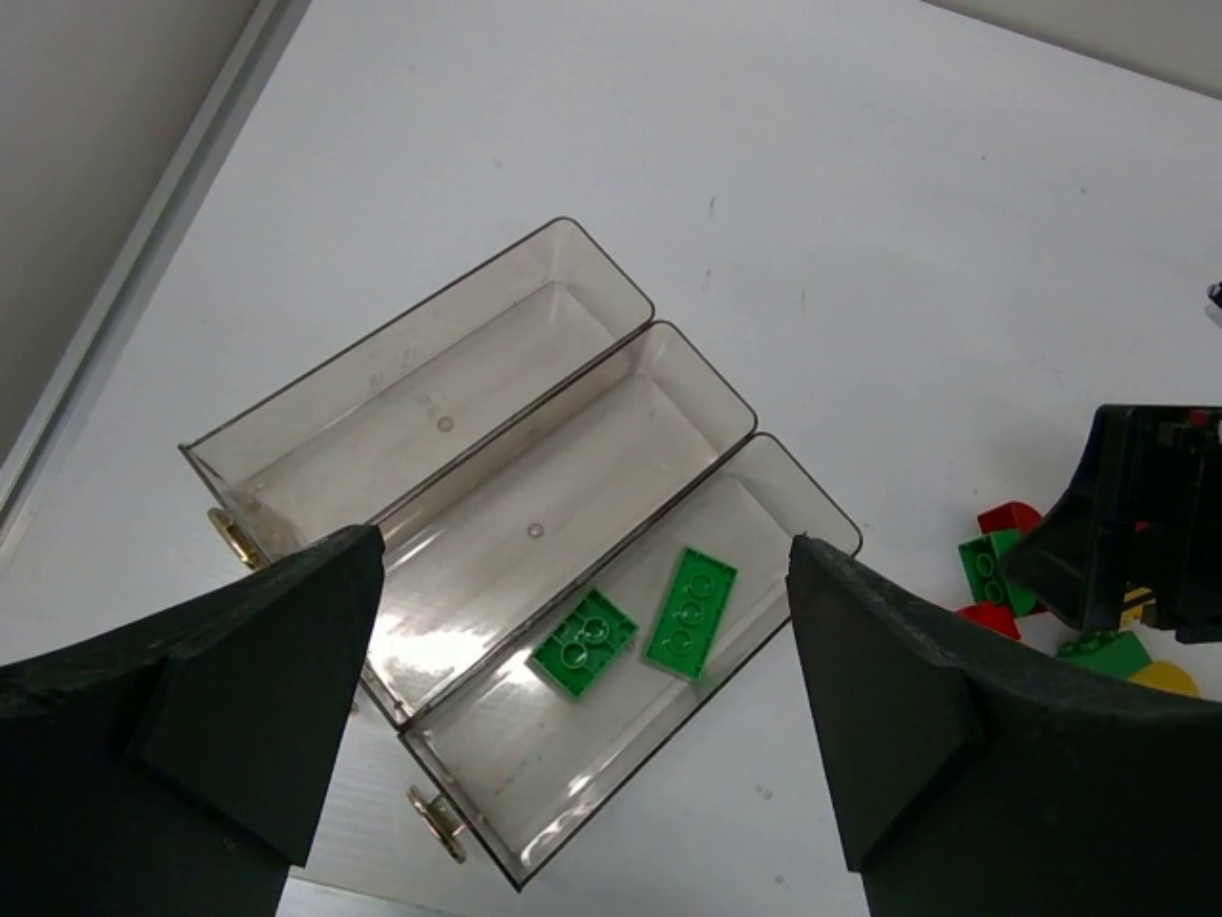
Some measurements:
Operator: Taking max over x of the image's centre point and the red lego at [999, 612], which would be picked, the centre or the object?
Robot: The object.
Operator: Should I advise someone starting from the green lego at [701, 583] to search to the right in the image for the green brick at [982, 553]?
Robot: Yes.
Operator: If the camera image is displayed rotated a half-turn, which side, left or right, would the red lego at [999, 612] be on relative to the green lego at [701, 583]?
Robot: Left.
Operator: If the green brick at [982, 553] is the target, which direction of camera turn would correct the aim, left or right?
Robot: Right.
